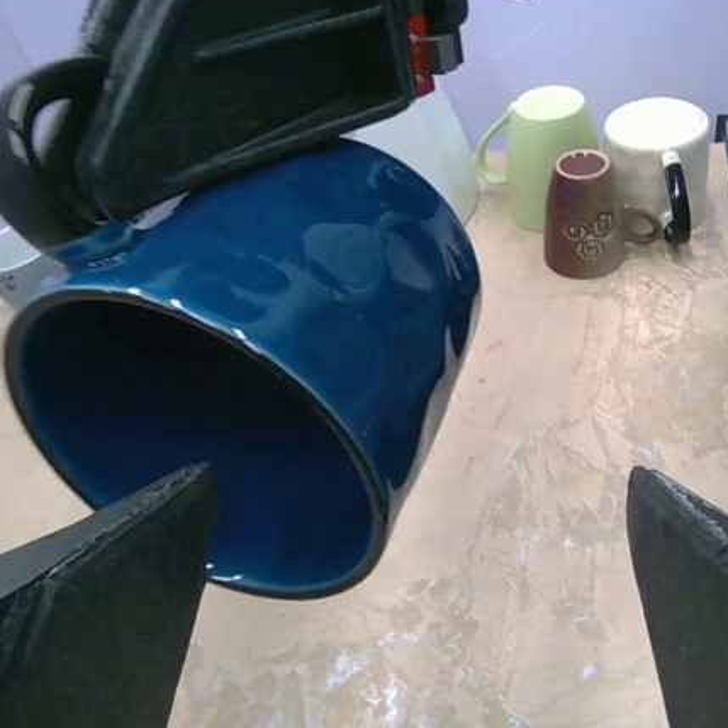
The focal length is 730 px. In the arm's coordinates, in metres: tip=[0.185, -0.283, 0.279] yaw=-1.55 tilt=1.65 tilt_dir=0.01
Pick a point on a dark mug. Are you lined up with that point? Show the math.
Dark mug: at (245, 336)
Where the gripper would land if it went straight down: (419, 487)
Error right in the image ≈ -0.022 m
Error up in the image ≈ 0.004 m
Image right, in the arm's axes = (cos(yaw), sin(yaw)) = (cos(-1.55), sin(-1.55)) = (0.021, -1.000)
Image up, in the arm's axes = (-sin(yaw), cos(yaw)) = (1.000, 0.021)
Move = error right × image right + error up × image up = -0.022 × (0.021, -1.000) + 0.004 × (1.000, 0.021) = (0.004, 0.022) m
Target = tip + move = (0.185, -0.283) + (0.004, 0.022) = (0.189, -0.261) m
Length of the move = √(0.004² + 0.022²) = 0.022 m
Lined up (within 0.02 m)? 0.022 ≥ 0.02, so no
